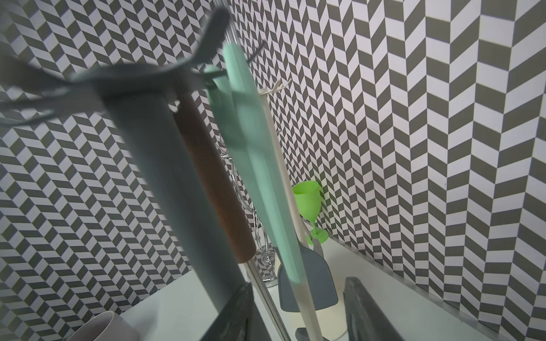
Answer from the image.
<question>i need the depth for the point at (438, 65)
A) 0.496 m B) 0.226 m</question>
<answer>B)</answer>
<question>Which is the more distant of the point at (398, 124) and the point at (177, 315)?
A) the point at (177, 315) B) the point at (398, 124)</question>
<answer>A)</answer>
<question>How much extra depth does the point at (489, 292) have over the point at (344, 318)?
A) 0.298 m B) 0.194 m</question>
<answer>B)</answer>
<question>What's the spatial distance between the point at (398, 124) and the point at (344, 318)?
A) 0.186 m B) 0.447 m C) 0.288 m</question>
<answer>C)</answer>
